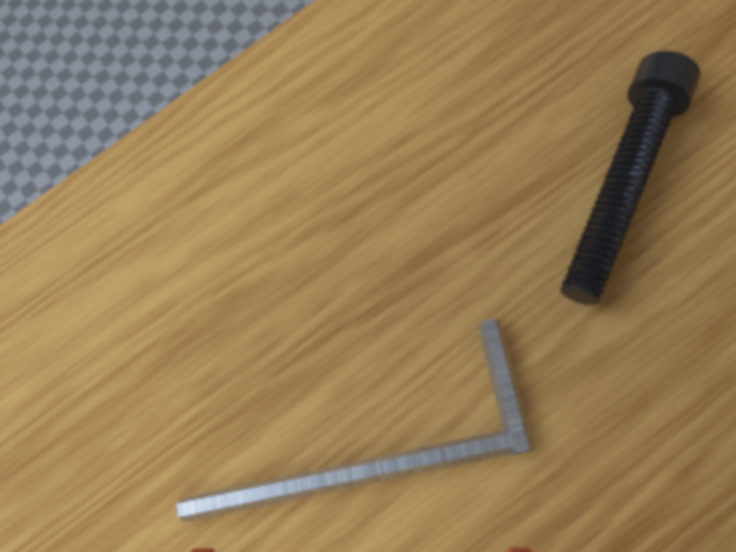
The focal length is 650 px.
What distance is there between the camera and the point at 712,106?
17.3cm

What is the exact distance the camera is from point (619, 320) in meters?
0.159

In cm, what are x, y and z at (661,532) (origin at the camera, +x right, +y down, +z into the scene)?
(6.5, 5.7, 14.2)

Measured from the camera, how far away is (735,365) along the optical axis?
0.151m

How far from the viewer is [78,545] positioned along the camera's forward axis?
161 millimetres

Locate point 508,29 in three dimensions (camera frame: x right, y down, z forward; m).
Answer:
(0.040, -0.070, 0.191)

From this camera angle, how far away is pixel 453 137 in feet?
0.598

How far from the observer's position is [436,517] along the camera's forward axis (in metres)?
0.150

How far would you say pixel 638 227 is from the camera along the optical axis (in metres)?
0.166

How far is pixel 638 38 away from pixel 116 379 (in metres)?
0.169

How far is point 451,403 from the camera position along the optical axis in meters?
0.158
